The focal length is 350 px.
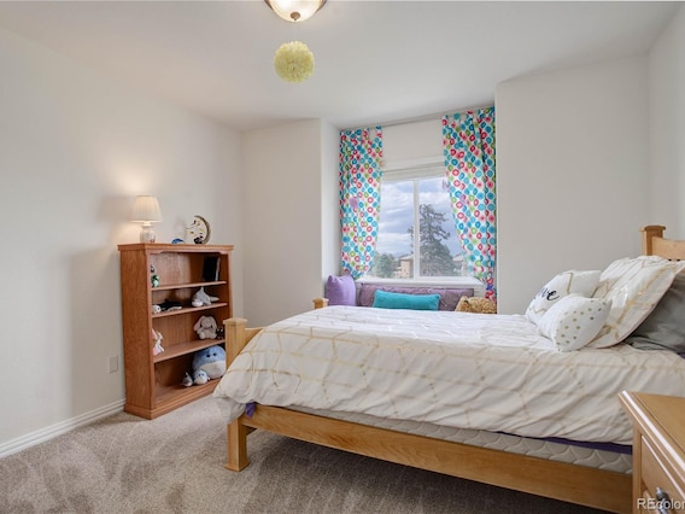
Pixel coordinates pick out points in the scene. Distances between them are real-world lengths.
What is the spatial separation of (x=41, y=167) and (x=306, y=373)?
2.23 meters

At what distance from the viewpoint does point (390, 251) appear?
398 centimetres

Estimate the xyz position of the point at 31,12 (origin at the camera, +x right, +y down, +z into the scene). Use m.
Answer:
(-1.78, -1.40, 1.92)

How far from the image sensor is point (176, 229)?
321cm

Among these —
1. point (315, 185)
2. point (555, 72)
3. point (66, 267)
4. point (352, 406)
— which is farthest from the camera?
point (315, 185)

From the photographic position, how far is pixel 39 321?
2.20m

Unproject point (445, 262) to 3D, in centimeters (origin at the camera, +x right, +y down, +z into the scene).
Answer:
(109, 6, 373)

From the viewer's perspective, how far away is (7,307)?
205 cm

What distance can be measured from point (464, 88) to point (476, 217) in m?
1.18

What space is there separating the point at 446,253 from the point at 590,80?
183 centimetres

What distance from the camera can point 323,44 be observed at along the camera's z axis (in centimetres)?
235

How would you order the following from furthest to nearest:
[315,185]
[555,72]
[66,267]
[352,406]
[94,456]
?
[315,185]
[555,72]
[66,267]
[94,456]
[352,406]

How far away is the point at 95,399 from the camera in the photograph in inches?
98.4

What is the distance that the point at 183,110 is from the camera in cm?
329

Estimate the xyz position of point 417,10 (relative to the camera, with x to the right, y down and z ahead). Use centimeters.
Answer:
(44, -144, 205)

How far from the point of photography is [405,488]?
68.5 inches

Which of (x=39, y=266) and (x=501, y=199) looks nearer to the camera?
(x=39, y=266)

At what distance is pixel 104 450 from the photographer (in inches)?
80.6

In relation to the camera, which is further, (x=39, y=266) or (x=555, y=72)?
(x=555, y=72)

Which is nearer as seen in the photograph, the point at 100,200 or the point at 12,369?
the point at 12,369

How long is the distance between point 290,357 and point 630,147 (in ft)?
9.44

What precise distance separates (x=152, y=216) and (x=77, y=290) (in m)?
0.73

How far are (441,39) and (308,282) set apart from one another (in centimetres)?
245
